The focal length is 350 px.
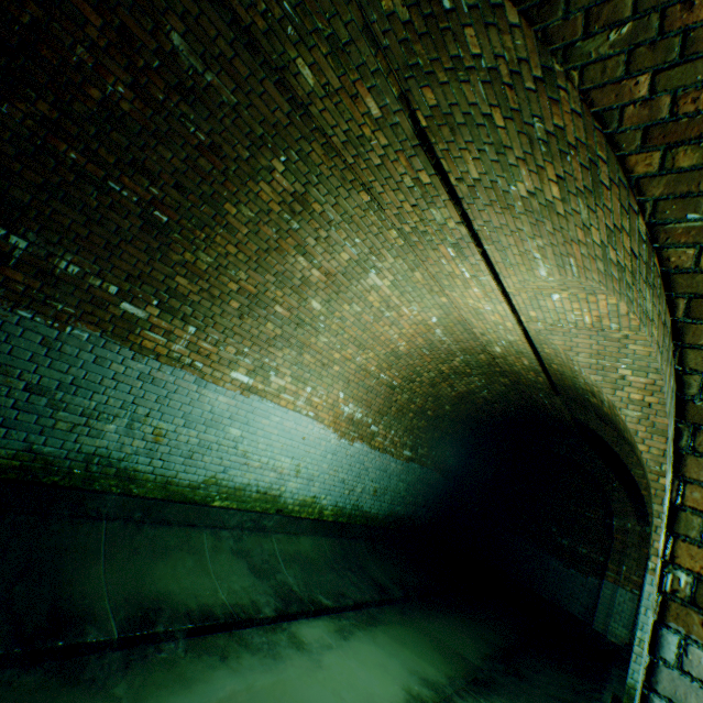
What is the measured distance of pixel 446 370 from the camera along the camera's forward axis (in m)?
7.47

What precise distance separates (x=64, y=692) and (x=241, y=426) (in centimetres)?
301

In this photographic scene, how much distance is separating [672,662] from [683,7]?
84.7 inches

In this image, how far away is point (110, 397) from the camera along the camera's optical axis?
392 cm

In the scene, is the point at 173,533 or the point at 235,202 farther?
the point at 173,533

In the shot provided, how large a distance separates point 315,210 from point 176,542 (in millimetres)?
4356

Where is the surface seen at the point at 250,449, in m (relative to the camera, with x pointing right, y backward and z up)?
(-1.53, -5.33, -1.48)

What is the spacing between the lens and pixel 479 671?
17.2 ft

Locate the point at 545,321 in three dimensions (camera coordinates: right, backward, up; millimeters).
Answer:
(2675, -4862, 412)

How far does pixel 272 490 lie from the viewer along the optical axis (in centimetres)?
577

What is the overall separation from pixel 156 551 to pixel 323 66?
507 cm

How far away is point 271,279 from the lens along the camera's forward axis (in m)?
4.70

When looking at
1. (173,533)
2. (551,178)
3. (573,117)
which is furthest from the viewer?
(173,533)

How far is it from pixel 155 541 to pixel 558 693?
598 cm

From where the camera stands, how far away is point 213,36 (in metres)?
2.72

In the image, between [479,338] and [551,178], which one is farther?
[479,338]

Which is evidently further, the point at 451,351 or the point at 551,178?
the point at 451,351

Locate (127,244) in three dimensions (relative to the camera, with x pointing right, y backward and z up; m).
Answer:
(-2.35, -3.69, 1.12)

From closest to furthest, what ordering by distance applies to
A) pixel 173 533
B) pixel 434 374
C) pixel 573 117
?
pixel 573 117 < pixel 173 533 < pixel 434 374

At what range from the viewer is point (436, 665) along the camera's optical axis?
4905 mm

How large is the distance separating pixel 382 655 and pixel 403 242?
17.4 ft

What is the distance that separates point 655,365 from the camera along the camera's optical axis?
4415 mm

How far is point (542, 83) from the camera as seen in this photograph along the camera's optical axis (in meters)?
1.69
